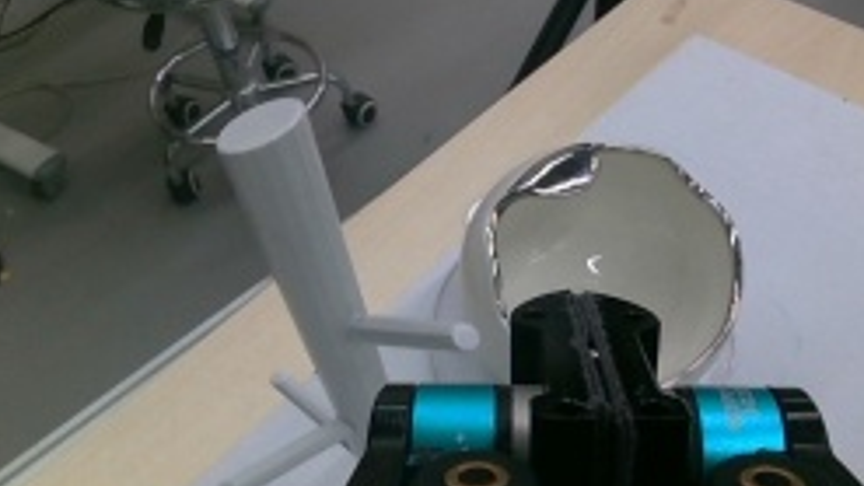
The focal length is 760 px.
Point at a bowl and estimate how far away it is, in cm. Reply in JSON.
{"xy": [599, 225], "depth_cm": 39.4}
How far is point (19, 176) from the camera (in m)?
1.438
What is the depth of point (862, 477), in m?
0.384
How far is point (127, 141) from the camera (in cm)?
149.9
